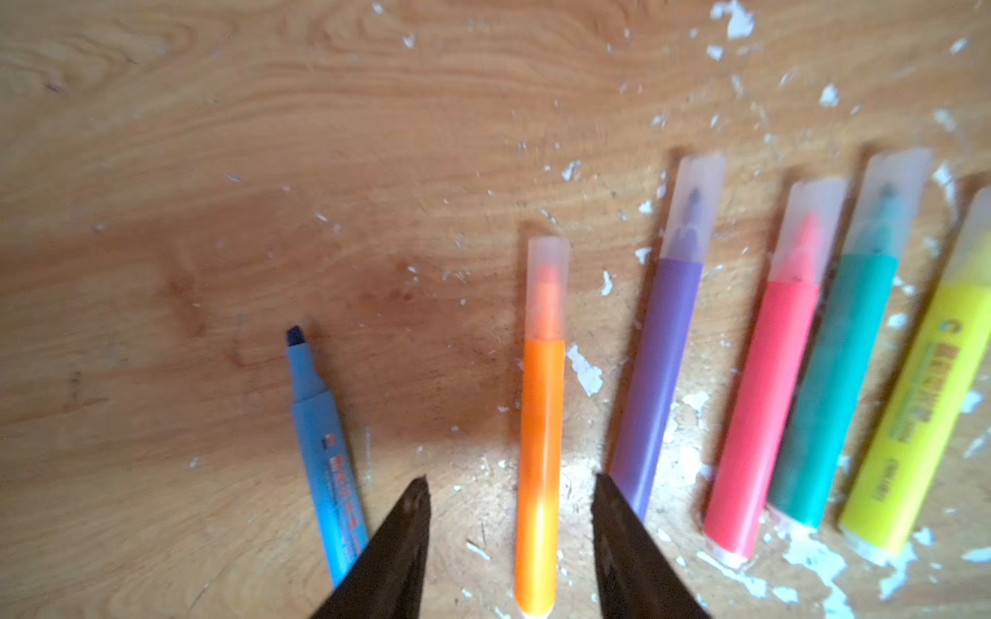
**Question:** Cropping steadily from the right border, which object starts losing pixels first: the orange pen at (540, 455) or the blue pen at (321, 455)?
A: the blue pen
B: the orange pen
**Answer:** B

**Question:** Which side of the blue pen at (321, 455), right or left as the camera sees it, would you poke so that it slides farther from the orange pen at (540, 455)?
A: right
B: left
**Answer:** A

